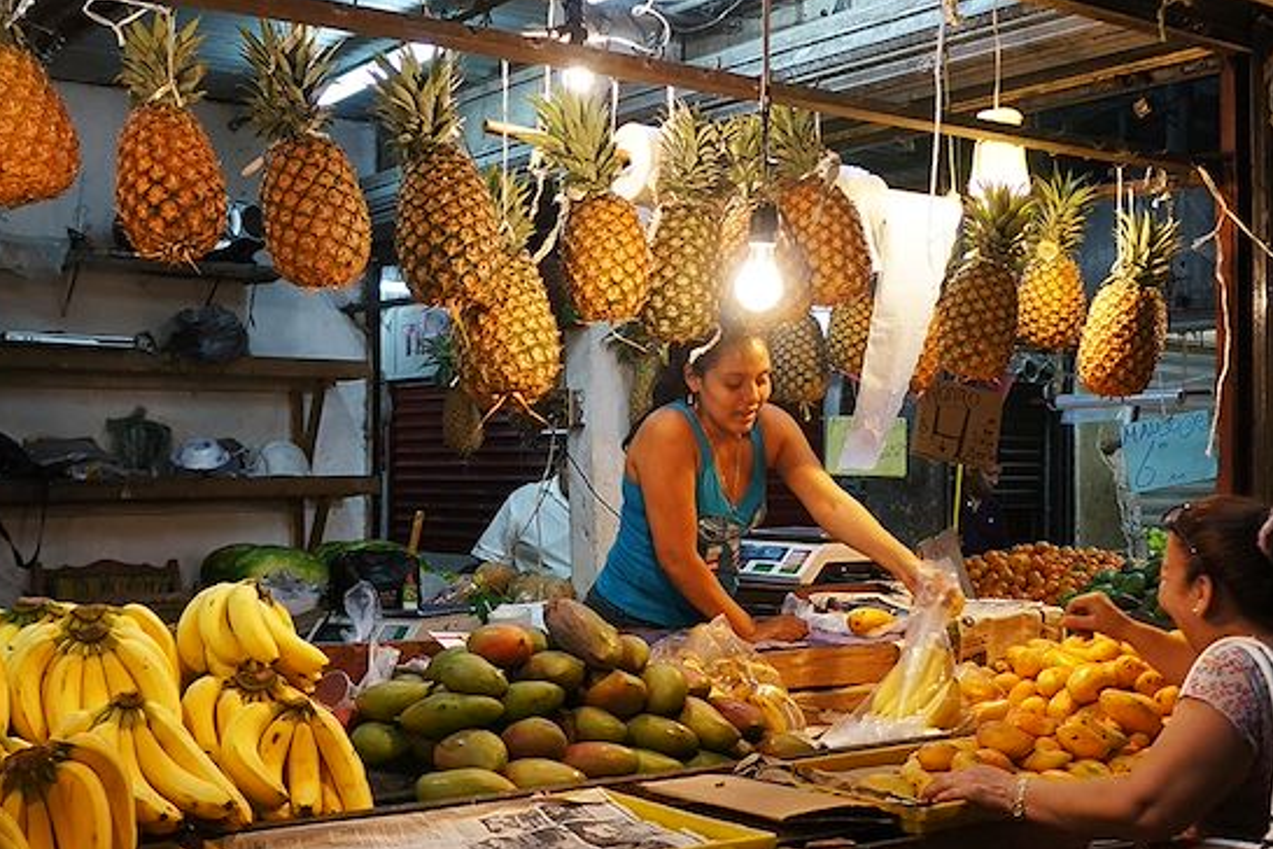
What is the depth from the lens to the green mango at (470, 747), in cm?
340.0
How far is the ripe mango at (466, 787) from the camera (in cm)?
327.3
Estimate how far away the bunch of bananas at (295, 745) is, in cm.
303.5
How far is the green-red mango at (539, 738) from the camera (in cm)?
349.2
